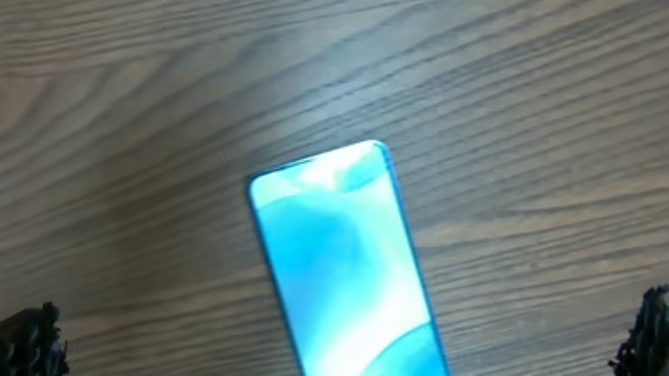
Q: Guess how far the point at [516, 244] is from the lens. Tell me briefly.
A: I'd say 313 millimetres.
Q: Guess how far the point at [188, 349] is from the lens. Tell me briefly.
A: I'd say 299 millimetres.
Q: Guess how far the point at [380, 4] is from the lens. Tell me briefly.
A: I'd say 295 millimetres.
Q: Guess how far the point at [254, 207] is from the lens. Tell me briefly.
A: I'd say 290 millimetres.
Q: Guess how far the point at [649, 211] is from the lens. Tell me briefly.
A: I'd say 320 millimetres.
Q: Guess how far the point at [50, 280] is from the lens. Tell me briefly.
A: I'd say 288 millimetres.
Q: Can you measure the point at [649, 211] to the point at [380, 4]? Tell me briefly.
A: approx 192 millimetres
